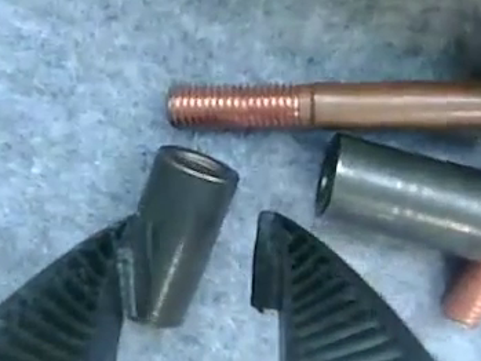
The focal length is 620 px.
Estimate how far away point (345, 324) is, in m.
0.096
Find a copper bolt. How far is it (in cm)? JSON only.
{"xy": [365, 106], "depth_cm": 12.3}
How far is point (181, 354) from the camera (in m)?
0.147
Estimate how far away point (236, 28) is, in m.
0.135
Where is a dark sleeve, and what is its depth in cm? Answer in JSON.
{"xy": [179, 232], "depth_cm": 11.7}
